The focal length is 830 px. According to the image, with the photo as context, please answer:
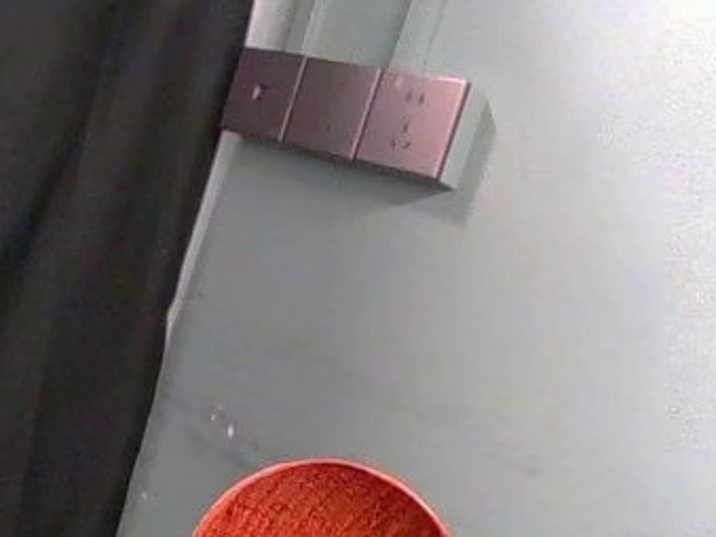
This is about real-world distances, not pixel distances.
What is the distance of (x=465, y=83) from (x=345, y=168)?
148mm

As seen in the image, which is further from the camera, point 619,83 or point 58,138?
point 58,138

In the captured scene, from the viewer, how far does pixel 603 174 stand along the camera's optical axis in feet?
2.210

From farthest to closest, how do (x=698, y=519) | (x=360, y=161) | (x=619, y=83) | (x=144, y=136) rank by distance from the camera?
(x=144, y=136) → (x=360, y=161) → (x=619, y=83) → (x=698, y=519)

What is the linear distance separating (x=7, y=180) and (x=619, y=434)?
57.9 centimetres

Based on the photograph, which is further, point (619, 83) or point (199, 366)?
point (199, 366)

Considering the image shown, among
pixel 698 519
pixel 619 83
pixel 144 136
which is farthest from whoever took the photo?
pixel 144 136

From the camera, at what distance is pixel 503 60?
2.394 ft

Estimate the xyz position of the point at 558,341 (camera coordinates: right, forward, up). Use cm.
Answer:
(15.6, 67.5, -5.8)

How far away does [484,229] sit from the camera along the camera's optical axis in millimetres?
719

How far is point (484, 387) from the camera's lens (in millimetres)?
701

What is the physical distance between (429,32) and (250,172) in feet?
0.751

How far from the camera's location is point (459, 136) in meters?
0.715

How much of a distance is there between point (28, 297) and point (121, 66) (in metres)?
0.247

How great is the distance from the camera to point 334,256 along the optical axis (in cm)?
79.4

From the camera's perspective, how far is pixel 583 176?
0.681 metres

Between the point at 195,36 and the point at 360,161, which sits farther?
the point at 195,36

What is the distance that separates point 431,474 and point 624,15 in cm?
40.1

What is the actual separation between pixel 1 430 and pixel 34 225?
0.221 metres

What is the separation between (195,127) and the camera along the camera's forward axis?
840mm

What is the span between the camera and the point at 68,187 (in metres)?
0.799

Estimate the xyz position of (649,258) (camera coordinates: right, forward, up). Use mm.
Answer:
(215, 648, 7)

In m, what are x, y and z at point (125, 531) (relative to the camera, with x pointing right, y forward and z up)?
(-0.256, 0.888, -0.291)
